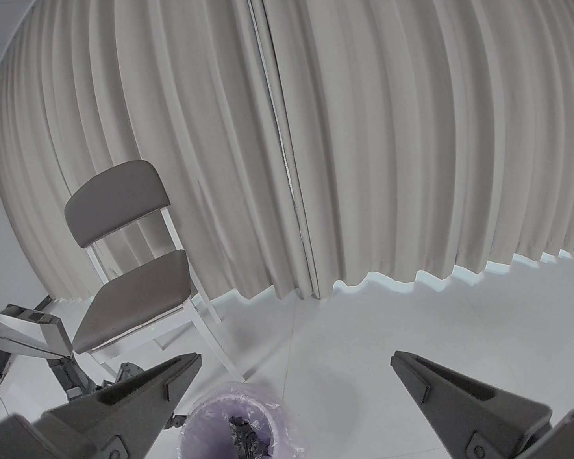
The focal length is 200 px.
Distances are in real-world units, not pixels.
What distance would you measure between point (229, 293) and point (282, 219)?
1.997 ft

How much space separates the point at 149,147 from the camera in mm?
762

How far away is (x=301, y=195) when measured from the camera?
72.4 centimetres

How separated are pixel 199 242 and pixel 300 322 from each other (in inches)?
24.48

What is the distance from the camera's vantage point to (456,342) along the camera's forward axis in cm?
52.1

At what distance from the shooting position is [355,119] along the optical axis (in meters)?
0.64

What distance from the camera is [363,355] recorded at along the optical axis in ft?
1.98

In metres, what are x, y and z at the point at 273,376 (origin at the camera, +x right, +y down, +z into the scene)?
(-0.053, 0.516, 0.606)

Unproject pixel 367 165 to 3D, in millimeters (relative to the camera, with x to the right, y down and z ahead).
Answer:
(298, -244, 719)

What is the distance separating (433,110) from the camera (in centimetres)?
56.7

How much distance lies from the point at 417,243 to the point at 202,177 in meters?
0.90

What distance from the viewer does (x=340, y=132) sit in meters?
0.66

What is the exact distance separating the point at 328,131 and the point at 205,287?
3.063ft

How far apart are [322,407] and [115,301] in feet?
2.29

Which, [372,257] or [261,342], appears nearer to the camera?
[261,342]

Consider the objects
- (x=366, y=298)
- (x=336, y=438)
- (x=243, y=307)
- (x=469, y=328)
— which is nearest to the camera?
(x=336, y=438)

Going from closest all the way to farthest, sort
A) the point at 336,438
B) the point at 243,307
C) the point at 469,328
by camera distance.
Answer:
the point at 336,438
the point at 469,328
the point at 243,307

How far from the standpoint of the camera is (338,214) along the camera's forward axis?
31.54 inches

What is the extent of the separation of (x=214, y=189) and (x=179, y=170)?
0.23 meters

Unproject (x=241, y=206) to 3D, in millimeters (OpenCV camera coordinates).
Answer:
(-199, -104, 900)

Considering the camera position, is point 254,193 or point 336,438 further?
point 254,193

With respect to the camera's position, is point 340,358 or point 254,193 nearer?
point 340,358

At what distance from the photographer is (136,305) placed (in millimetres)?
421
